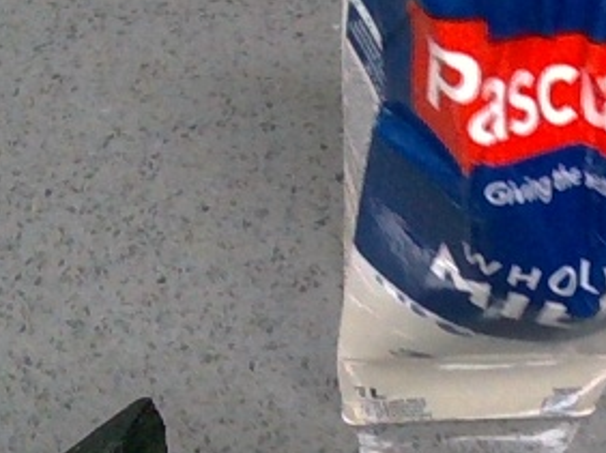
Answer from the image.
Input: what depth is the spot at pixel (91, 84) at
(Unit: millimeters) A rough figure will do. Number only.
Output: 323
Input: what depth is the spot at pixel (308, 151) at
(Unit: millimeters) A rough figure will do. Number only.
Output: 299
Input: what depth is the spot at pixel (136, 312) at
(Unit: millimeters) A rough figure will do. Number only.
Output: 272
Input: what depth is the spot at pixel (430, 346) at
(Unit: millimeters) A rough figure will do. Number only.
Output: 162
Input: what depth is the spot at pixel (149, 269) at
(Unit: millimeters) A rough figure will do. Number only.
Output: 280
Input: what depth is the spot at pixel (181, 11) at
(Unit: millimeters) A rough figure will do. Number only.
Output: 339
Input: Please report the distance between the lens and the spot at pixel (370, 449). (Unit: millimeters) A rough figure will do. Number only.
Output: 241
